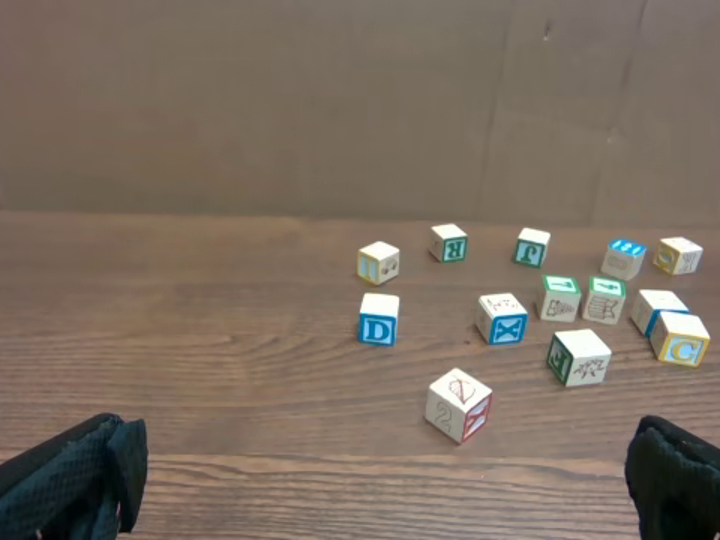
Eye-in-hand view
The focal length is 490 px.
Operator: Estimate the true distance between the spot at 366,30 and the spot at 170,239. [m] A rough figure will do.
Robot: 0.32 m
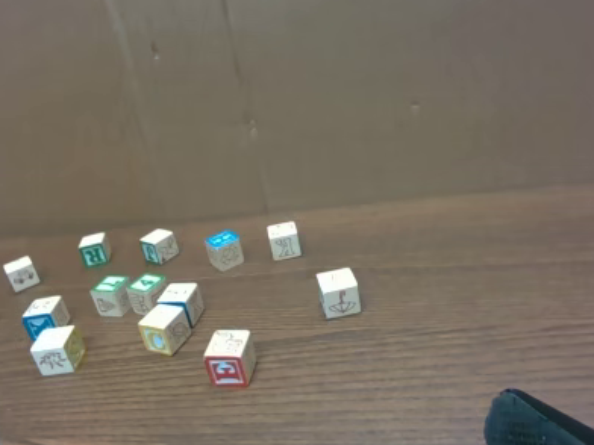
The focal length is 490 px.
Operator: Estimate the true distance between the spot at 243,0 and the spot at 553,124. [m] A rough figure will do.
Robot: 0.37 m
